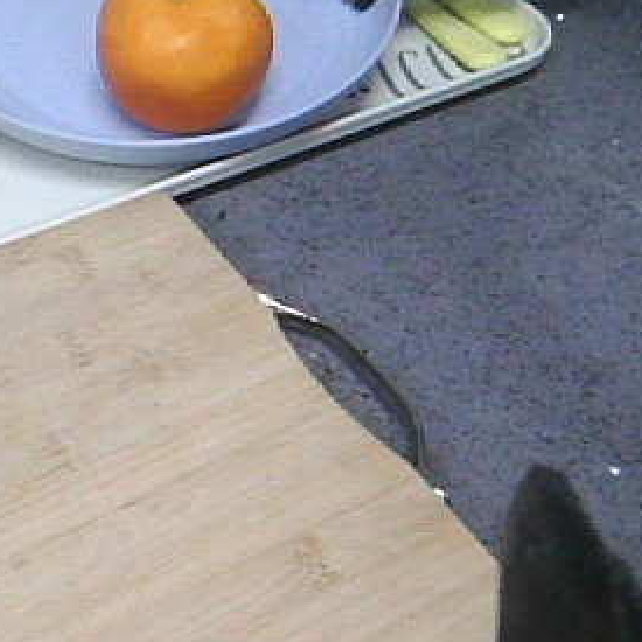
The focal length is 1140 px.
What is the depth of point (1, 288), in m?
0.419
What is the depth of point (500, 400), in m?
0.403
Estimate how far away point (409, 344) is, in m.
0.421
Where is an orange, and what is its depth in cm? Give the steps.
Pixel: (180, 31)
Edges: (99, 45), (271, 45)
Apparent size = 271 - 99 = 172 px
Real size ≈ 7.2 cm
Distance from the camera = focal length · real size / apparent size = 1140 · 7.2 / 172 = 47.7 cm
